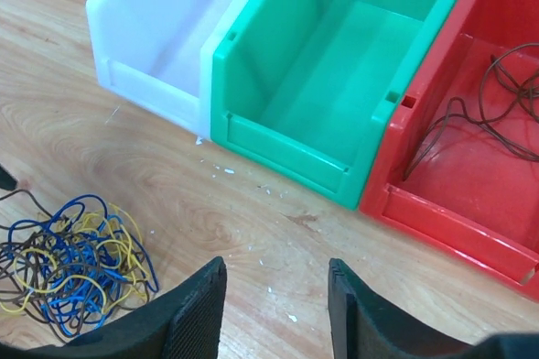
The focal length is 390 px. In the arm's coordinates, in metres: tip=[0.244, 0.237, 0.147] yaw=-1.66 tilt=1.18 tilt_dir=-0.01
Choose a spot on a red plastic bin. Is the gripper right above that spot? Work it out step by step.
Red plastic bin: at (522, 215)
Going straight down, the gripper lands at: (323, 302)
Offset right in the image ~ 0.135 m
Offset up in the image ~ 0.053 m
Image right, in the arm's axes = (cos(yaw), sin(yaw)) = (cos(-1.66), sin(-1.66)) = (-0.089, -0.996)
Image up, in the arm's axes = (-sin(yaw), cos(yaw)) = (0.996, -0.089)
Move = offset right * image right + offset up * image up = 0.135 * (-0.089, -0.996) + 0.053 * (0.996, -0.089) = (0.041, -0.139) m
Goal = tip + move = (0.244, 0.237) + (0.041, -0.139) = (0.285, 0.098) m
Length of the move = sqrt(0.041**2 + (-0.139)**2) = 0.145 m
Lined up (within 0.02 m)? 0.145 >= 0.02, so no
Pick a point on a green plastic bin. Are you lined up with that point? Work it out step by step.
Green plastic bin: at (318, 59)
Going straight down, the gripper lands at: (323, 302)
Offset right in the image ~ 0.001 m
Offset up in the image ~ 0.196 m
Image right, in the arm's axes = (cos(yaw), sin(yaw)) = (cos(-1.66), sin(-1.66)) = (-0.089, -0.996)
Image up, in the arm's axes = (-sin(yaw), cos(yaw)) = (0.996, -0.089)
Move = offset right * image right + offset up * image up = 0.001 * (-0.089, -0.996) + 0.196 * (0.996, -0.089) = (0.195, -0.018) m
Goal = tip + move = (0.244, 0.237) + (0.195, -0.018) = (0.439, 0.219) m
Length of the move = sqrt(0.195**2 + (-0.018)**2) = 0.196 m
Lined up (within 0.02 m)? 0.196 >= 0.02, so no
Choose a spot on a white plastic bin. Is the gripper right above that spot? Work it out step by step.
White plastic bin: at (156, 37)
Going straight down, the gripper lands at: (323, 302)
Offset right in the image ~ -0.140 m
Offset up in the image ~ 0.228 m
Image right, in the arm's axes = (cos(yaw), sin(yaw)) = (cos(-1.66), sin(-1.66)) = (-0.089, -0.996)
Image up, in the arm's axes = (-sin(yaw), cos(yaw)) = (0.996, -0.089)
Move = offset right * image right + offset up * image up = -0.140 * (-0.089, -0.996) + 0.228 * (0.996, -0.089) = (0.240, 0.119) m
Goal = tip + move = (0.244, 0.237) + (0.240, 0.119) = (0.484, 0.356) m
Length of the move = sqrt(0.240**2 + 0.119**2) = 0.268 m
Lined up (within 0.02 m)? 0.268 >= 0.02, so no
